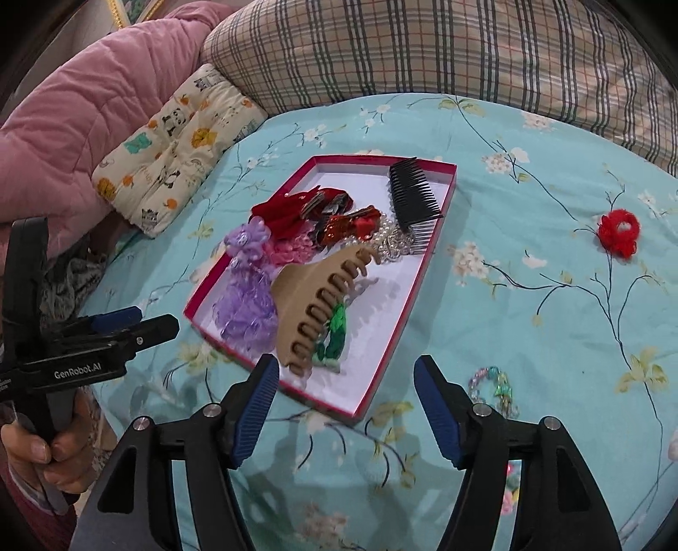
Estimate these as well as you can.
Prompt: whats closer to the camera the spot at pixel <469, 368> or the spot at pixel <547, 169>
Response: the spot at pixel <469, 368>

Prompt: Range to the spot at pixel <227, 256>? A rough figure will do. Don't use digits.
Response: twenty-eight centimetres

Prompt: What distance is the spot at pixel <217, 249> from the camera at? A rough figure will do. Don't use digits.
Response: thirty-three centimetres

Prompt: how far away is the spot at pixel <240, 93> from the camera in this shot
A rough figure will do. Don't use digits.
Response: forty-nine centimetres

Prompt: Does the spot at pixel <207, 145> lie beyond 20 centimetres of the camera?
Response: yep

